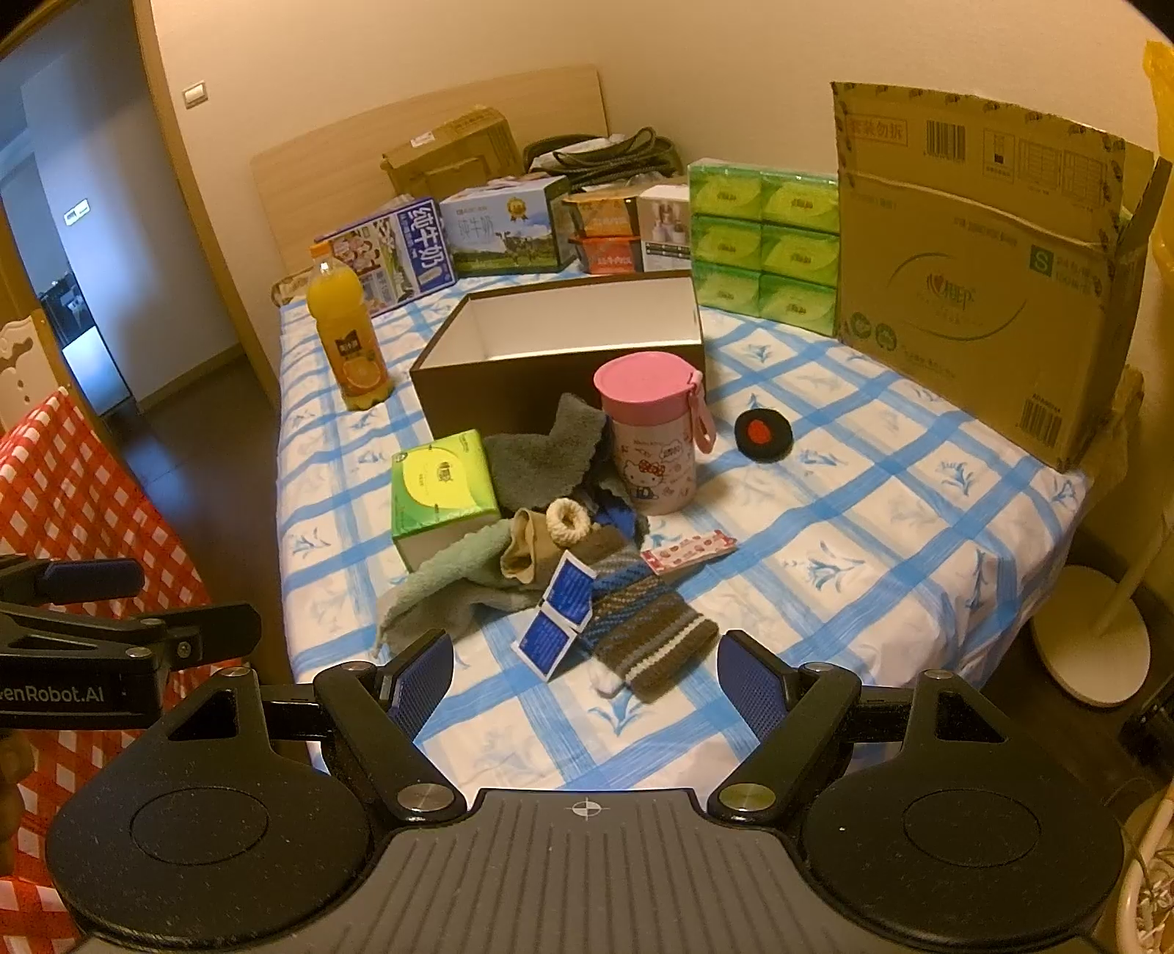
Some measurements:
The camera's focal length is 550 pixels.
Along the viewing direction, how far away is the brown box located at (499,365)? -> 59.1 centimetres
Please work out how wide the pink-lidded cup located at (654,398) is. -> 9.5 centimetres
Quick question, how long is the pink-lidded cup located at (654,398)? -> 15.8 centimetres
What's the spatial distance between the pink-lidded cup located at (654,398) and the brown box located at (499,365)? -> 21.3 centimetres
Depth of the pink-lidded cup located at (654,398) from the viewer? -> 46.0 centimetres
